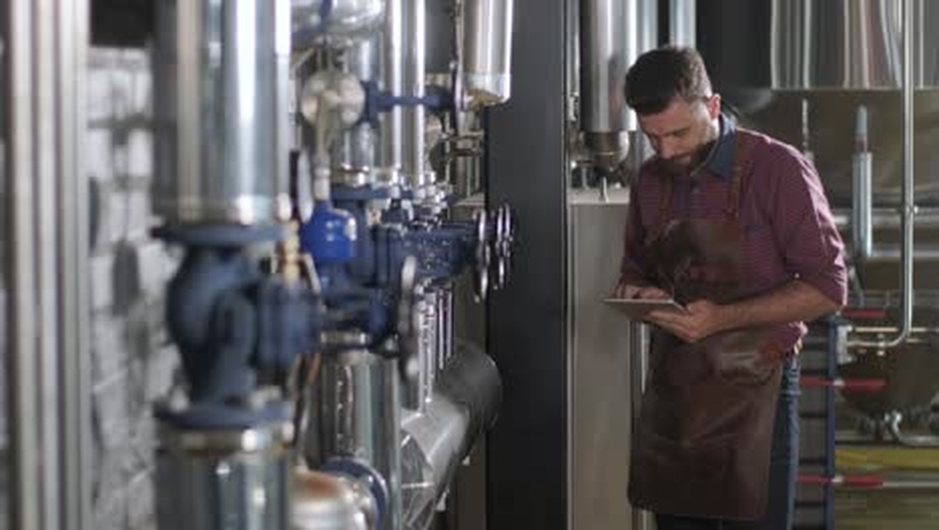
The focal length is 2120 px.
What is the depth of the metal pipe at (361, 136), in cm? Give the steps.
Edge pixels: (358, 42), (355, 186)
Real size ≈ 21.1 cm
Size in the image = √((358 - 355)² + (186 - 42)²) = 144 px
Depth = focal length · real size / size in the image = 2120 · 21.1 / 144 = 310.6 cm
